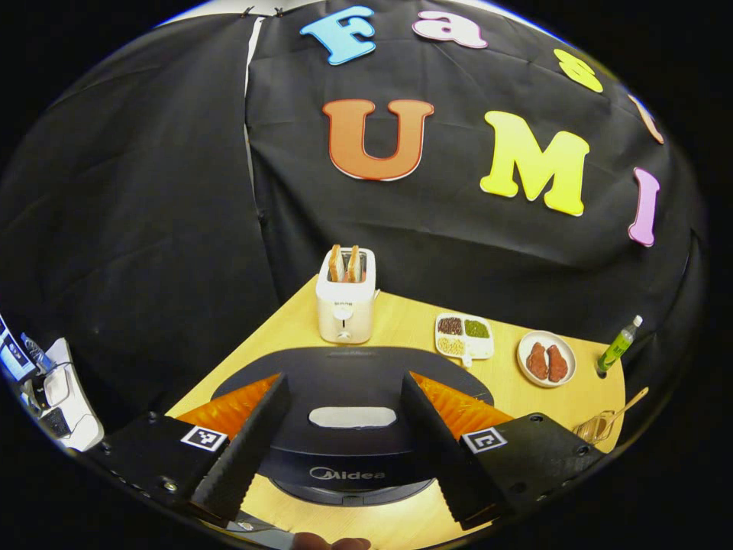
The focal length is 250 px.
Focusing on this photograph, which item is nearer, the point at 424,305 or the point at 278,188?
the point at 424,305

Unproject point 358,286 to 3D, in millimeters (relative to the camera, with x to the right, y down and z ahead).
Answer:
(-15, 24, 474)

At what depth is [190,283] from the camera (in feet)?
2.241

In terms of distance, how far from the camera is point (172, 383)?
685 millimetres

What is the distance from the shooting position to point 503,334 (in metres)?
0.553

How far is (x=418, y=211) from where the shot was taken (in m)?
0.662

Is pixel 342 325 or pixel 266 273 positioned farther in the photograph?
pixel 266 273

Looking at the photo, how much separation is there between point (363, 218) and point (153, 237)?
66.5cm

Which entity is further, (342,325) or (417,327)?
(417,327)

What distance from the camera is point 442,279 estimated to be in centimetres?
73.8

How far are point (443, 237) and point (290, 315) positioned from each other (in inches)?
19.25

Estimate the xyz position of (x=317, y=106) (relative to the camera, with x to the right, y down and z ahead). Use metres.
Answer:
(-0.140, -0.580, 0.561)

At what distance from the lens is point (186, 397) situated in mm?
339

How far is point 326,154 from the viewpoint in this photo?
64.3cm

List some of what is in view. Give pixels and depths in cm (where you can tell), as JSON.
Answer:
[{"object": "green bottle", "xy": [619, 345]}, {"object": "pale button", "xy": [353, 417]}, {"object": "toaster", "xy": [346, 296], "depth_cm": 45.5}, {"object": "plate", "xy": [547, 359], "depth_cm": 45.2}, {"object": "table", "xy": [402, 328], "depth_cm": 57.5}, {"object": "divided dish", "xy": [463, 336], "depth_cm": 53.5}]

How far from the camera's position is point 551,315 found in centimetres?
63.9

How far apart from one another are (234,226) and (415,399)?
831mm

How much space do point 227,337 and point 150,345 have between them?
1.136ft
